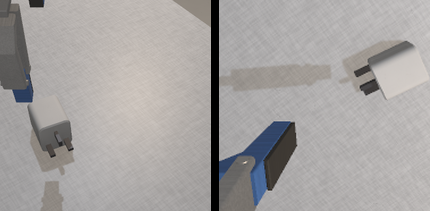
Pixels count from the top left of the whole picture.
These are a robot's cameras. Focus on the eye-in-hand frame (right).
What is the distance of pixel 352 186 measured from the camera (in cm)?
34.0

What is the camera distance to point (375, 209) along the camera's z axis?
0.350 m

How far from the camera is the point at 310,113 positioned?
311mm

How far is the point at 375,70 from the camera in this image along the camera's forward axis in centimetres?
24.3
